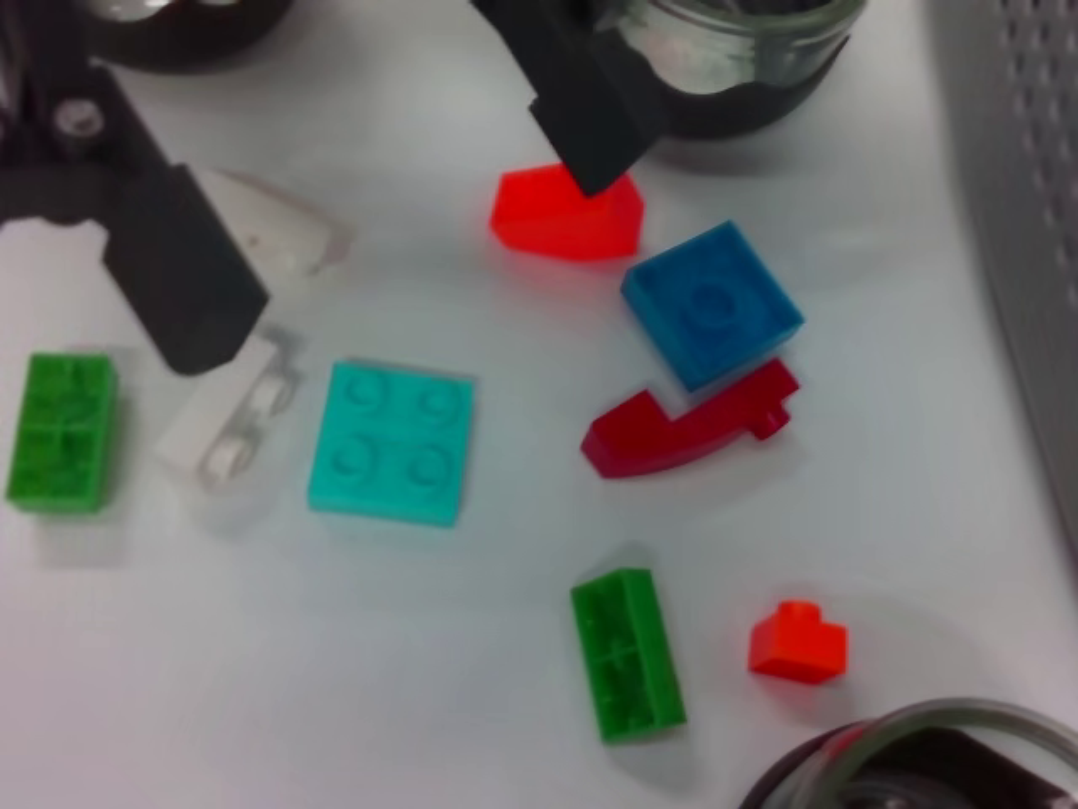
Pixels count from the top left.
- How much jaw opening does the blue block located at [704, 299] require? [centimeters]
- 3 cm
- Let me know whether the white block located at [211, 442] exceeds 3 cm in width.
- No
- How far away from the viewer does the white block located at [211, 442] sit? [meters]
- 0.21 m
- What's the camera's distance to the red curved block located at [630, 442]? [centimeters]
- 23 cm
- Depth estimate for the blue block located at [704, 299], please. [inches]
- 10 in
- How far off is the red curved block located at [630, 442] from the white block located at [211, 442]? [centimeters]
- 9 cm
